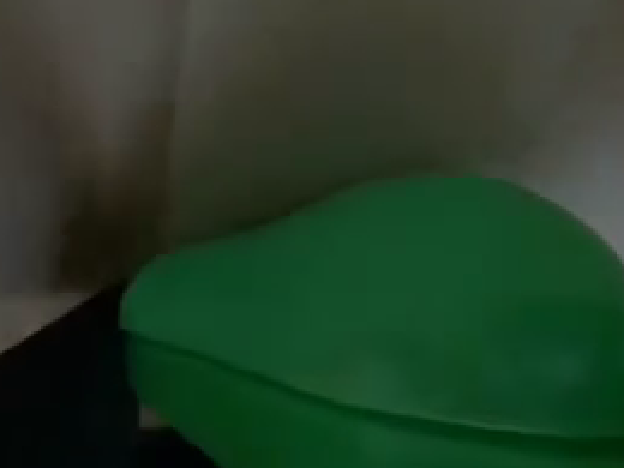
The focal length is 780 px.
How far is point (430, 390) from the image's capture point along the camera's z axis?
83 mm

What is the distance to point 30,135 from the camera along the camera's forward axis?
3.71 inches

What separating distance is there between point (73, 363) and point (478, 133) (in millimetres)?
66

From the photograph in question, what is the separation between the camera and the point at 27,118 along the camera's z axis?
92 millimetres

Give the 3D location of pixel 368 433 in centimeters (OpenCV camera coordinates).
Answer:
(0.6, 2.1, 8.4)

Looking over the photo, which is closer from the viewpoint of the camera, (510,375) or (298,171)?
(510,375)

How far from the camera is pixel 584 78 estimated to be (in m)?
0.11

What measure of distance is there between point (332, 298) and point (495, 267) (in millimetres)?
18

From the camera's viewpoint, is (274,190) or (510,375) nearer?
(510,375)

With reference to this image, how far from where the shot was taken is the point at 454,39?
0.10 m

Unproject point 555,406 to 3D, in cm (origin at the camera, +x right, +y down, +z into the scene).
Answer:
(2.6, 1.8, 8.4)

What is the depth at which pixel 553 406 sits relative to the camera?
0.275 feet

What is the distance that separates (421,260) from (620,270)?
0.03 meters

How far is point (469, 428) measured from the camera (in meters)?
0.08

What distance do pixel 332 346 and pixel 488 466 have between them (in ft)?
0.07

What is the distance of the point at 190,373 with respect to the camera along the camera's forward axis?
0.303 ft

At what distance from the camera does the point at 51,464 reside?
75mm

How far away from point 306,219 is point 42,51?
3.6 centimetres

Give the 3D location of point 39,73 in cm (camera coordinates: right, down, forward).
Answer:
(-3.1, -1.9, 8.8)

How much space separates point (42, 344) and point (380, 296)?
0.04 m
